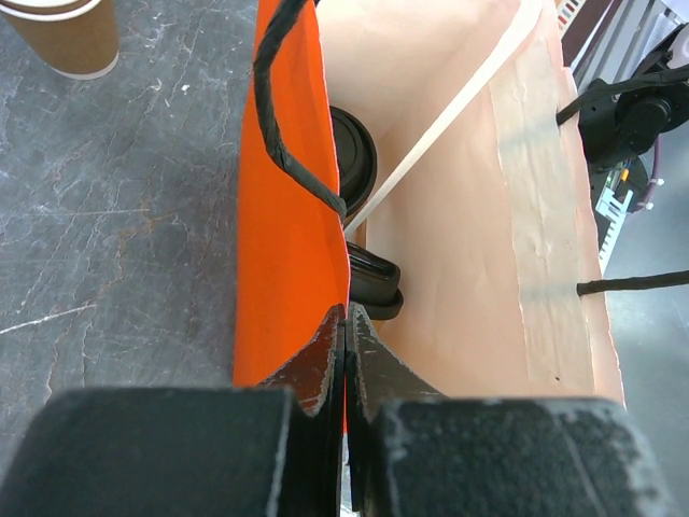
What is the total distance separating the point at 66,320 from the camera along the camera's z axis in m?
0.330

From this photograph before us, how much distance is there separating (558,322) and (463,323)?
6.3 cm

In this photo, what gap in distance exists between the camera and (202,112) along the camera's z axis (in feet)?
1.287

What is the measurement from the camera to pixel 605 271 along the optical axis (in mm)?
493

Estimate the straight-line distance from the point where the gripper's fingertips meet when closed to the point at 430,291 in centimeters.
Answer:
15.1

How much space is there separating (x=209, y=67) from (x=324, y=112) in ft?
1.025

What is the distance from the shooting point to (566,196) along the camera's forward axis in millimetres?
202

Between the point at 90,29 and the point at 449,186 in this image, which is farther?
the point at 90,29

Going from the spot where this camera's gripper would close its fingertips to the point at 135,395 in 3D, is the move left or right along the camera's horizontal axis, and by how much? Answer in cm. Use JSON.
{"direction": "left", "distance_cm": 1.6}

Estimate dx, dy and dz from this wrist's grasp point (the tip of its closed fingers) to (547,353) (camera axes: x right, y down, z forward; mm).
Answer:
(100, 28, 61)

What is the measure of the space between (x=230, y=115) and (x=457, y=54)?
0.228m

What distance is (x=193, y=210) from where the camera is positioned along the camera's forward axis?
37.4 cm

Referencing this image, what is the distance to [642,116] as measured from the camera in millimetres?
405

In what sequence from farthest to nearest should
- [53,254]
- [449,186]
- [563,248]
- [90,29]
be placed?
[53,254]
[90,29]
[449,186]
[563,248]

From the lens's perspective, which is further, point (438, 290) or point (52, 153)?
point (52, 153)

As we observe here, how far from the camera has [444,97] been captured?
0.893 feet

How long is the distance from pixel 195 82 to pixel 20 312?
246mm

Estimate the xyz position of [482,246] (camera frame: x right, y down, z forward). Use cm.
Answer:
(7.8, -0.8, 24.8)

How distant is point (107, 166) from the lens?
1.179 feet

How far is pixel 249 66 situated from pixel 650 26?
1.910ft

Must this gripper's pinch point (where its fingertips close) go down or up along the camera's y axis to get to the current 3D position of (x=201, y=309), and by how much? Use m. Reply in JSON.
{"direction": "down", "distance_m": 0.024}

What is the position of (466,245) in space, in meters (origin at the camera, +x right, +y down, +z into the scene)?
(0.072, -0.009, 0.261)

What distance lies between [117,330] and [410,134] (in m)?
0.278

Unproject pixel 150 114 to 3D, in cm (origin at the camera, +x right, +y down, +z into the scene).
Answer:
(-18.1, -13.1, 37.8)

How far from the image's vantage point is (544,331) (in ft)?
0.697

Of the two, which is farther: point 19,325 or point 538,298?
point 19,325

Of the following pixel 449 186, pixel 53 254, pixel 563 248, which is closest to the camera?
pixel 563 248
